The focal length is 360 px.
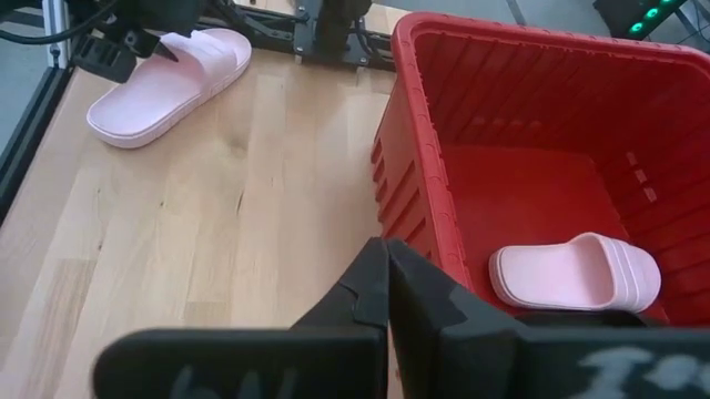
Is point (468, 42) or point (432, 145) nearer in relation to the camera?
point (432, 145)

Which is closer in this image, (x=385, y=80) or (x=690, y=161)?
(x=690, y=161)

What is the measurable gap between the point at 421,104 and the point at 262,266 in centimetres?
25.2

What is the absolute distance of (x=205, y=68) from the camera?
0.475 m

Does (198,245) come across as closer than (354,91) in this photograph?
Yes

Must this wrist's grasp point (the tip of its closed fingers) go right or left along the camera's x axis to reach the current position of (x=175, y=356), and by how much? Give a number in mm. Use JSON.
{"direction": "left", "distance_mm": 28}

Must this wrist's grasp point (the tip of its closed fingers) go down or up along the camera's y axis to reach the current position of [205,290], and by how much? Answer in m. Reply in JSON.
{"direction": "down", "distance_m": 0.082}

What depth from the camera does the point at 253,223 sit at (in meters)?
0.441

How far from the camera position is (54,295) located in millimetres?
353

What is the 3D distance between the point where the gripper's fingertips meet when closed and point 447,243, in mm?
161

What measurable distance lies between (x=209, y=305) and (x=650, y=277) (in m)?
0.553

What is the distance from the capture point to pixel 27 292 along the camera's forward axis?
1.146 feet

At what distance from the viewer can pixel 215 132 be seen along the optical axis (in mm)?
491

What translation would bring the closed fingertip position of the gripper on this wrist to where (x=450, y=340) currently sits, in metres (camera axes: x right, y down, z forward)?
(0.005, 0.005, -0.051)

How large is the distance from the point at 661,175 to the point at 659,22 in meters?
3.365

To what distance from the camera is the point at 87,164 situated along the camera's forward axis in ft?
1.393

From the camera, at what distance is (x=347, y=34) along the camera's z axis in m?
0.596

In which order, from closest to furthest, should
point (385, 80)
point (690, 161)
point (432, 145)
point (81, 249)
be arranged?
point (432, 145) → point (81, 249) → point (690, 161) → point (385, 80)

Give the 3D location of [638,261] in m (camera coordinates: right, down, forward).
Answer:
(0.375, 0.082, 0.471)

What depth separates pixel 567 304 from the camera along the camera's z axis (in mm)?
446

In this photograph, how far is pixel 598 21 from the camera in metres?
3.118

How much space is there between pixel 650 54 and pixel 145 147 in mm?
649

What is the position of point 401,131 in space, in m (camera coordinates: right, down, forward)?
(0.050, -0.072, 0.387)

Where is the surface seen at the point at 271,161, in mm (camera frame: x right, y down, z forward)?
(-112, -51, 491)

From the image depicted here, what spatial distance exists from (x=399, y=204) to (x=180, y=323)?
262mm

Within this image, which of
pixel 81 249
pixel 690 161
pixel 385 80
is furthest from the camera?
pixel 385 80

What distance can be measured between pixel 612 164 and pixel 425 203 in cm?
48.6
